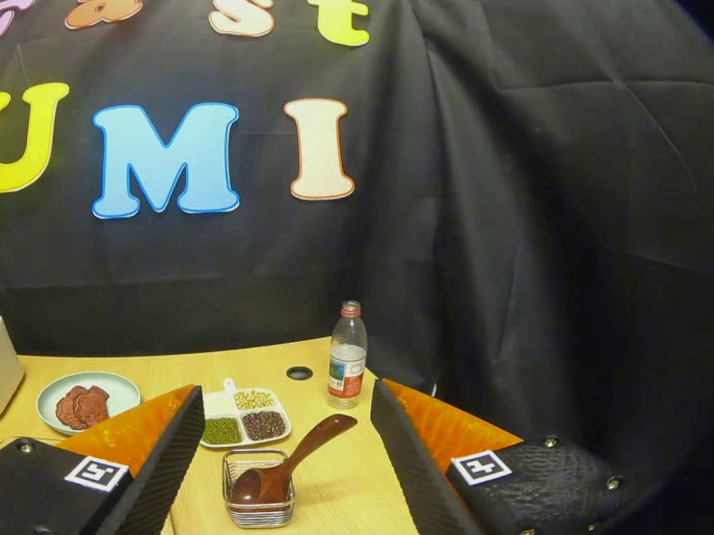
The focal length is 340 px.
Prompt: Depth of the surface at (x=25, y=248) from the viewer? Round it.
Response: 48 cm

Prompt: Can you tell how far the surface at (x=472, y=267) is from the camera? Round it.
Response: 79 cm

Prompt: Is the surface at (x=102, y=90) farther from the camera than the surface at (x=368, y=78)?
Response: no

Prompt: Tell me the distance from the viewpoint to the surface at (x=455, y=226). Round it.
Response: 82 cm

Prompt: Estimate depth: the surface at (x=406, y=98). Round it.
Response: 84 cm

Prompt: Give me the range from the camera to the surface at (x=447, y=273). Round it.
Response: 86 cm

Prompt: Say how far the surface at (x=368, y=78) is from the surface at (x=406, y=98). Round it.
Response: 13 cm

